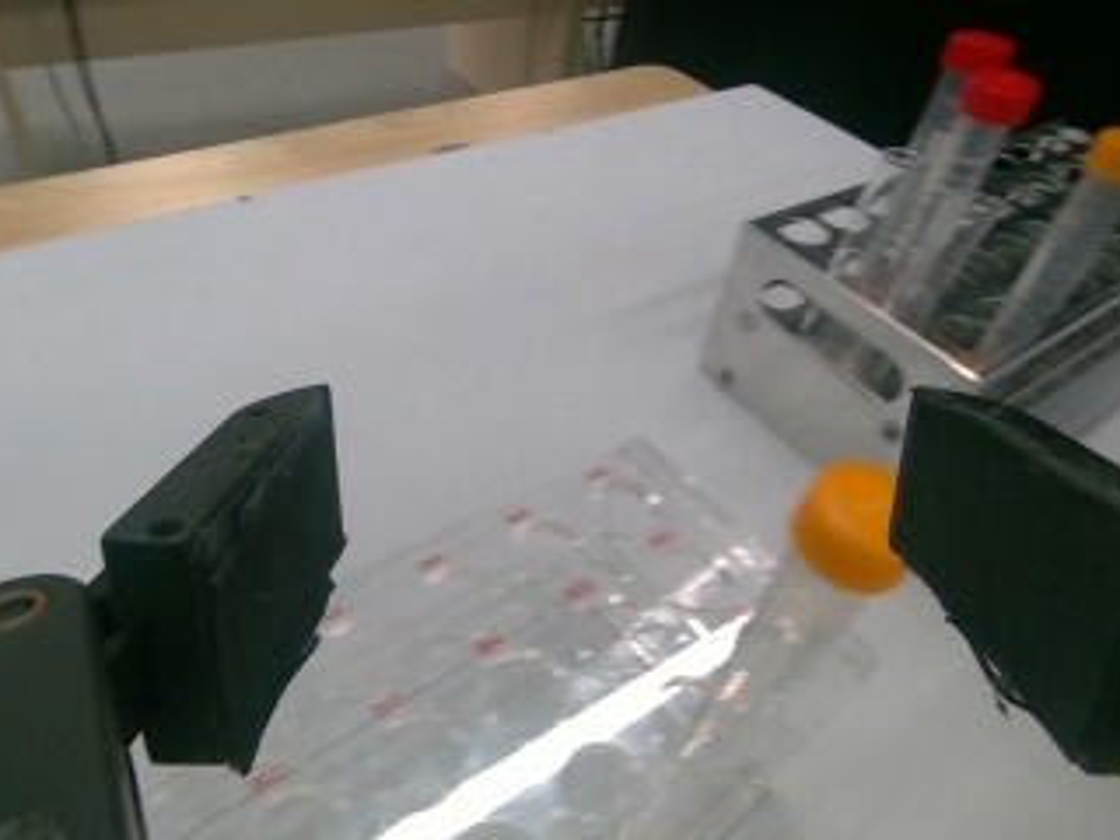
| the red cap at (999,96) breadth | 2.1 centimetres |
